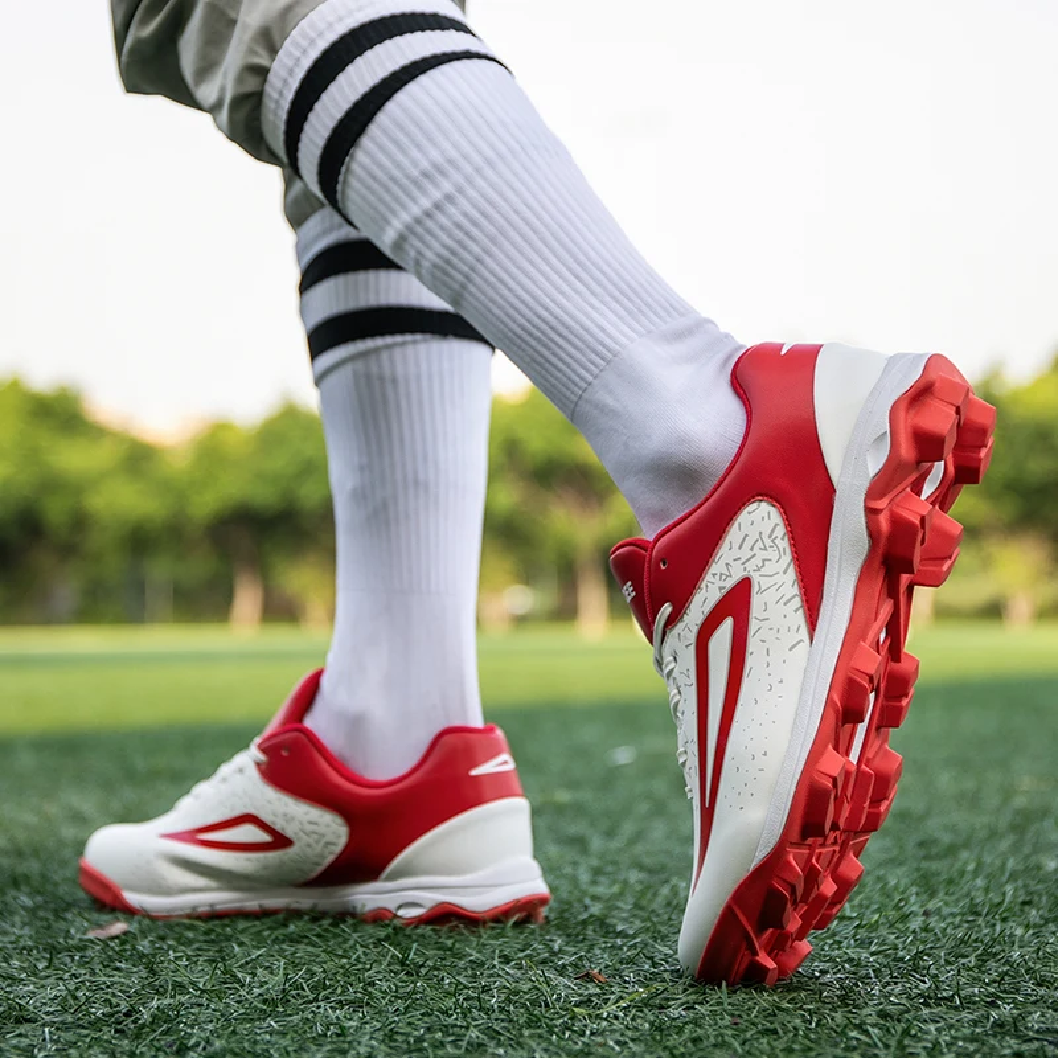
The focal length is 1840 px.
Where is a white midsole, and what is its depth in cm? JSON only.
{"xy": [840, 579], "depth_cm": 73.6}
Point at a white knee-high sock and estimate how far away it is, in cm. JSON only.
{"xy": [397, 499], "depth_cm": 98.8}
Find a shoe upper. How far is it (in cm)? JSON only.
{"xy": [749, 603], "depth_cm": 75.4}
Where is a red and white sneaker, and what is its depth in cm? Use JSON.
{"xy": [802, 635], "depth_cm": 74.2}
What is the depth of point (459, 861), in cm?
92.7
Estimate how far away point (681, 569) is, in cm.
76.7
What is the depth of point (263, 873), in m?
0.961
